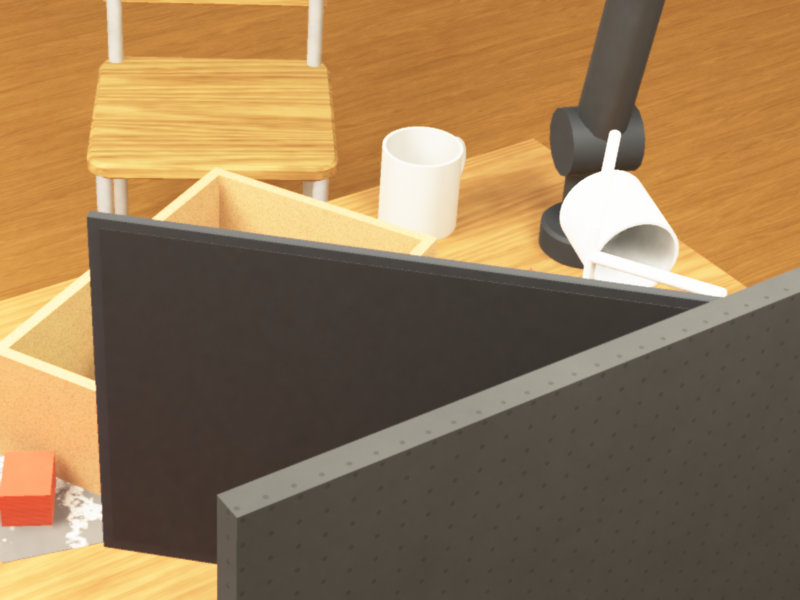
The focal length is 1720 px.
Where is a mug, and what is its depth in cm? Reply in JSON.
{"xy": [420, 185], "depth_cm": 190.3}
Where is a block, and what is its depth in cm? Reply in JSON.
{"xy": [28, 488], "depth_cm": 151.2}
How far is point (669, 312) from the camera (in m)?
1.19
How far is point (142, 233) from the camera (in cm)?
121.8
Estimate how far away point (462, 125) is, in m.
4.13
